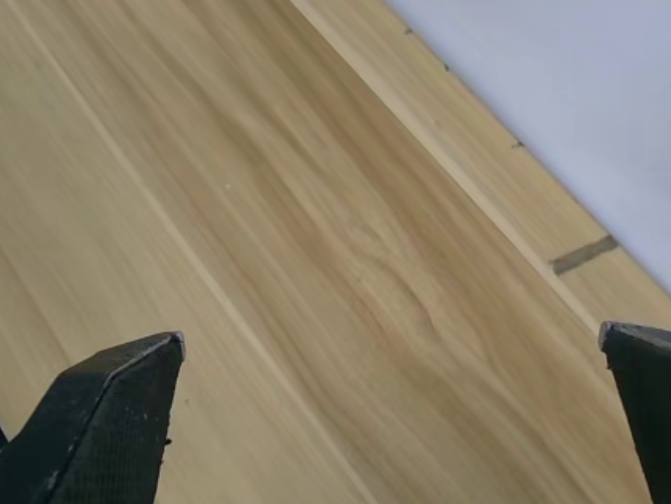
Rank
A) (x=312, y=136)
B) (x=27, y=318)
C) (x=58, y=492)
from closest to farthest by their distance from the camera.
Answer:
1. (x=58, y=492)
2. (x=27, y=318)
3. (x=312, y=136)

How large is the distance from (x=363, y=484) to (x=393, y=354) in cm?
5.7

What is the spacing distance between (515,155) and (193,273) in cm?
18.7

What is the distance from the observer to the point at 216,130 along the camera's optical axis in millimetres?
315

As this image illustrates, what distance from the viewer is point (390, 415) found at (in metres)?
0.248

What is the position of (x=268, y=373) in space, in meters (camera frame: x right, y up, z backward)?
(-0.028, -0.051, -0.251)

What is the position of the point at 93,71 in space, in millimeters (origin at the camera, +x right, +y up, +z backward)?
(-127, 94, -325)

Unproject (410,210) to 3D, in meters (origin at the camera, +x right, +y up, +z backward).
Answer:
(0.038, 0.020, -0.306)

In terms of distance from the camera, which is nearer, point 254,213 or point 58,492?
point 58,492

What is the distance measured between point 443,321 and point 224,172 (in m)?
0.128

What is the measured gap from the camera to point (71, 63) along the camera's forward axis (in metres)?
0.326

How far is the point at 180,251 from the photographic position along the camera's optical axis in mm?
276

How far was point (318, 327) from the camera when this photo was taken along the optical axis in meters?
0.265

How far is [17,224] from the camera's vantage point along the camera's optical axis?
0.271 metres

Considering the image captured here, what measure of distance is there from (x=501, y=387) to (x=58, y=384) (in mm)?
219

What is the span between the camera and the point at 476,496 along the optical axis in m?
0.235

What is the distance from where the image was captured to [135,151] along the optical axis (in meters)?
0.302

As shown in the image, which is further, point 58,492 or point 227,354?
point 227,354

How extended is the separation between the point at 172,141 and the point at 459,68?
18.3 cm

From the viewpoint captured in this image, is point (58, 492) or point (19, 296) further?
point (19, 296)

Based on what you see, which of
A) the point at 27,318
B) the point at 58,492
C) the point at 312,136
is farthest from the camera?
the point at 312,136

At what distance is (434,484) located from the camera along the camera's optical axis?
235mm

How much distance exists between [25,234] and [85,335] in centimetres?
5.8
